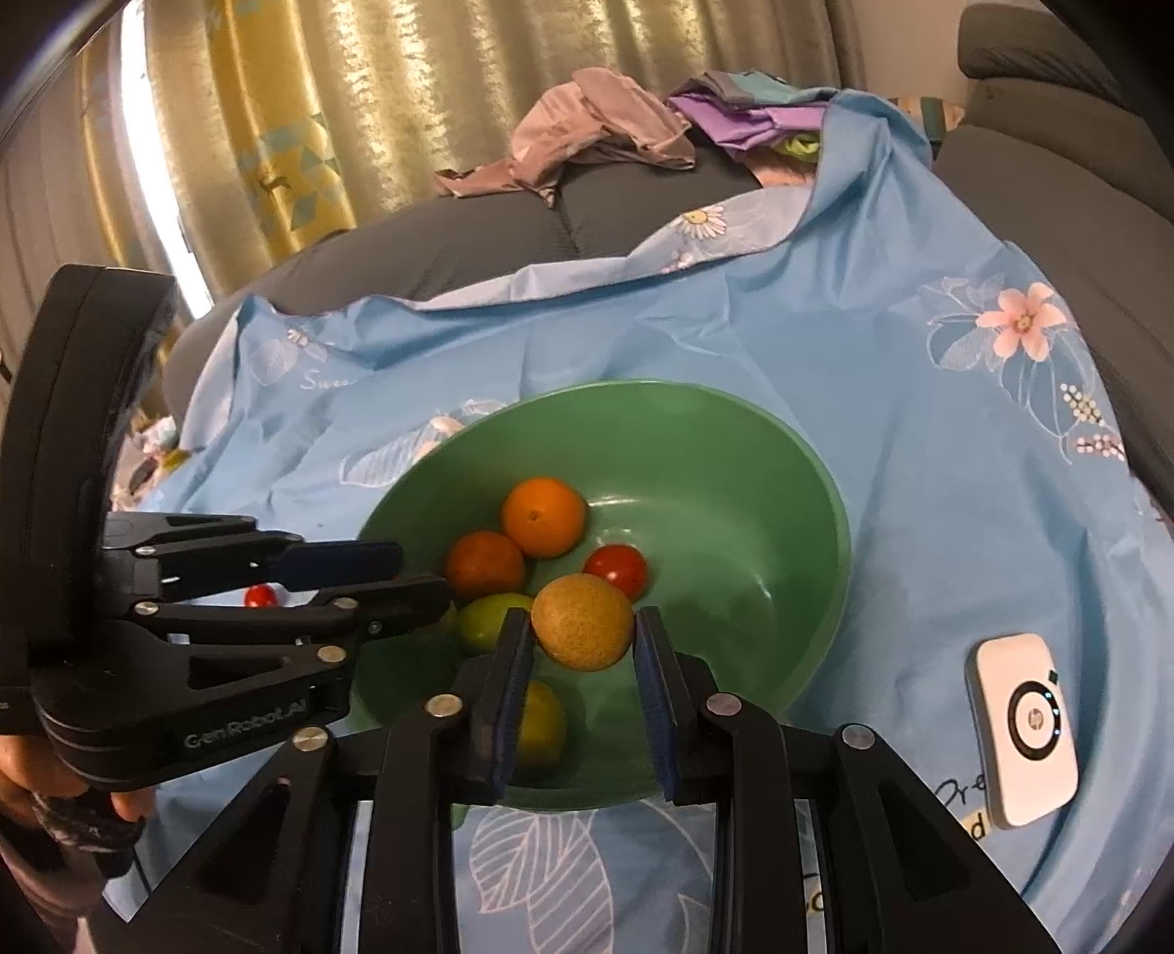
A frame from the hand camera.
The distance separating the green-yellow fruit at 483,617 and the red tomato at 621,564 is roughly 7.0 cm.
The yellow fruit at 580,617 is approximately 2.7 cm in width.
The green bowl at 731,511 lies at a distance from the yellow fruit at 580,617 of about 14.0 cm.
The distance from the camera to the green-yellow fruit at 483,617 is 20.4 cm.
